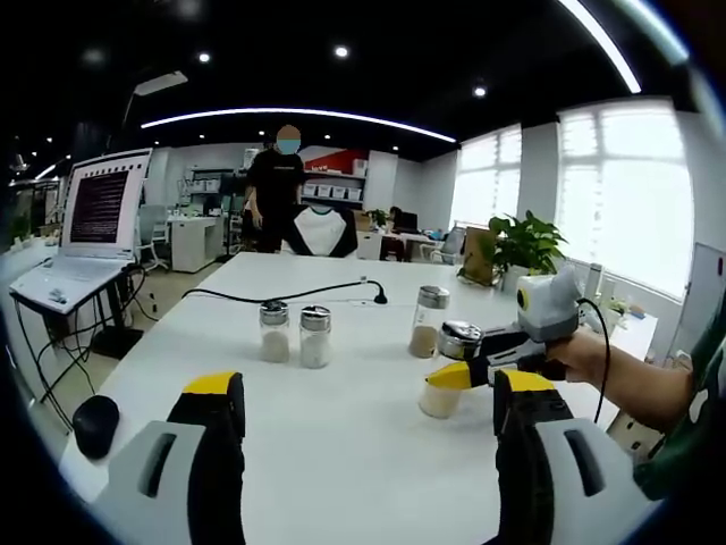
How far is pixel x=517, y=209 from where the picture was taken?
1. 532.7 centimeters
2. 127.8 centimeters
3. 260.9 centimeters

3

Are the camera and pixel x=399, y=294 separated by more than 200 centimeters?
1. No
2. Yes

1

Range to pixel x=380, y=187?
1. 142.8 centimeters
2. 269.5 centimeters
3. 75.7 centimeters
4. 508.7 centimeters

4

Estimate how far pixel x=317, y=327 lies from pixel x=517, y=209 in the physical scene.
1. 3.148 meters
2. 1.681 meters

1

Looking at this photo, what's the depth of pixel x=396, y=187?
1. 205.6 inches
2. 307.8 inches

1

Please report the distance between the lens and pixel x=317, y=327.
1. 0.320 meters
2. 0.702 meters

1

